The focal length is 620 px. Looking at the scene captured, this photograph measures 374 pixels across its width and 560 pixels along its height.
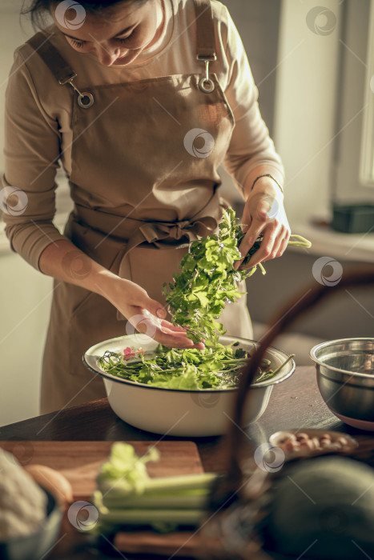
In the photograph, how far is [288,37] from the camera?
8.74 feet

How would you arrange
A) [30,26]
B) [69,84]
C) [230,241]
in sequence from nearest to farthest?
[230,241] < [69,84] < [30,26]

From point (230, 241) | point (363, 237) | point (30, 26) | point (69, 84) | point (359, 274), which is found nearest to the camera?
point (359, 274)

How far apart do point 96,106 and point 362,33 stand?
1.78m

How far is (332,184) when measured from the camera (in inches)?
118

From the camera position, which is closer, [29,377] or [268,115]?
[29,377]

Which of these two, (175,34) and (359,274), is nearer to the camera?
(359,274)

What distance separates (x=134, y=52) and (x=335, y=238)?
1.58 meters

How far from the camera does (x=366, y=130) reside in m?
2.83

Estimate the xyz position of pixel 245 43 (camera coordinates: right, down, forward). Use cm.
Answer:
(27, -108, 280)

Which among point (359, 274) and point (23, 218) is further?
point (23, 218)

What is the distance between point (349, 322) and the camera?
271cm

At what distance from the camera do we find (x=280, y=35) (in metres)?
2.64

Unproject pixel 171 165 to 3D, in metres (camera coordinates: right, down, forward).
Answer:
(-0.04, -0.27, 1.46)

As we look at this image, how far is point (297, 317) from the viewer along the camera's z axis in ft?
2.38

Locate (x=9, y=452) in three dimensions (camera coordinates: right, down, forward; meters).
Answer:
(-0.27, 0.26, 0.94)

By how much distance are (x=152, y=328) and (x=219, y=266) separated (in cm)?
17

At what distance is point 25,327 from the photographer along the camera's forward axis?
2291 mm

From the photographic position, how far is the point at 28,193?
1438 millimetres

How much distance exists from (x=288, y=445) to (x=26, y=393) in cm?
165

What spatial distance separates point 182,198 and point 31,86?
0.43 meters

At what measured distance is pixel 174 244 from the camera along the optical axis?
1513mm

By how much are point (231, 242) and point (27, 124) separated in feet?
1.85
